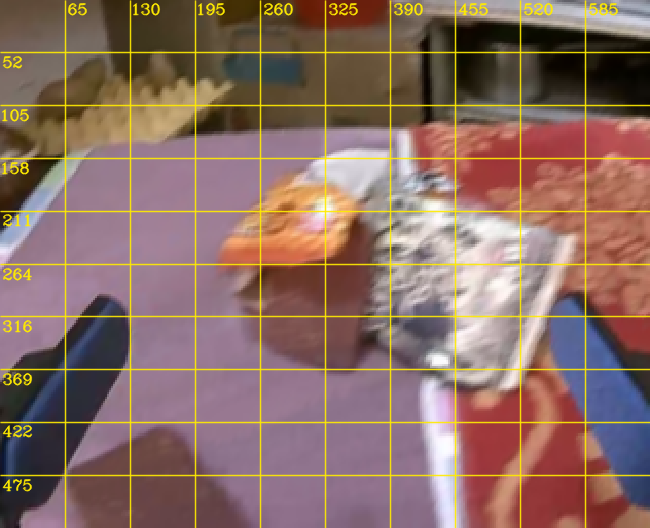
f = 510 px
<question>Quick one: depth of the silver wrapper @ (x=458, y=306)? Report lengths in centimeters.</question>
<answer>approximately 25.8 centimeters</answer>
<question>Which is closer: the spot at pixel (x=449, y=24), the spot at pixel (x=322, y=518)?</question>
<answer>the spot at pixel (x=322, y=518)</answer>
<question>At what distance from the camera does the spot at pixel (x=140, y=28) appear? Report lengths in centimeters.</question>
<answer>approximately 82.9 centimeters</answer>
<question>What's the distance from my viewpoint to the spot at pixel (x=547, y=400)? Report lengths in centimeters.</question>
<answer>approximately 24.9 centimeters</answer>
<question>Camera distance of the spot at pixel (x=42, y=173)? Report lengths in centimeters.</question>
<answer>approximately 57.9 centimeters</answer>
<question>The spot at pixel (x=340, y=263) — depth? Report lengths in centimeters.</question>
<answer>approximately 27.5 centimeters</answer>
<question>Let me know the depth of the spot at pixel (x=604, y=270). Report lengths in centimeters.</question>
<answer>approximately 31.9 centimeters</answer>
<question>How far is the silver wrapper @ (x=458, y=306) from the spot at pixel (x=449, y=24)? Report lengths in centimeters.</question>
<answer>approximately 71.7 centimeters</answer>
